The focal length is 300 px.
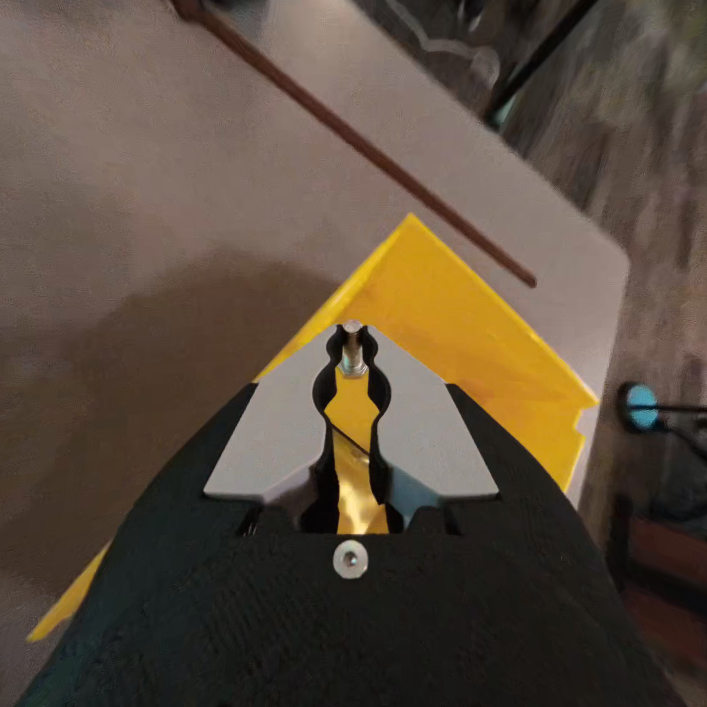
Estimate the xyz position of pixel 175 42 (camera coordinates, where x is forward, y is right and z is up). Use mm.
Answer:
(276, -166, 290)

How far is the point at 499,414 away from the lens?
11.64 inches

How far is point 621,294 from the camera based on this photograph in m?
0.445

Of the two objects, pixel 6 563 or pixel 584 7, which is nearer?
pixel 6 563

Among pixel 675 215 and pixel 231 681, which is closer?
pixel 231 681

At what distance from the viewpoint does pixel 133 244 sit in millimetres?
237

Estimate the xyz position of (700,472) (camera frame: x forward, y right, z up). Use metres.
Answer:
(1.511, 1.768, -0.609)

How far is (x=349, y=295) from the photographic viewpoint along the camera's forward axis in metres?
0.205

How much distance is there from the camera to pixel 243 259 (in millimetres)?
265

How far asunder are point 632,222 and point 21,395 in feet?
8.126

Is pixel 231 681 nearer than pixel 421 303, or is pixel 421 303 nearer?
pixel 231 681

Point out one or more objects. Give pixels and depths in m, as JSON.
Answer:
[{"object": "bolt", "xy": [351, 350], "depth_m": 0.141}]

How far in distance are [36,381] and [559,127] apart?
2.311 metres

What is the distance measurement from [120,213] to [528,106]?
2085mm

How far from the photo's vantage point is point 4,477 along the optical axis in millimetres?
191

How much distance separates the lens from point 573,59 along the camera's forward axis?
1786mm

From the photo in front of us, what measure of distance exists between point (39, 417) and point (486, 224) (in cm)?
46.8

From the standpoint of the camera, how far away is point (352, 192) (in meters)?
0.316
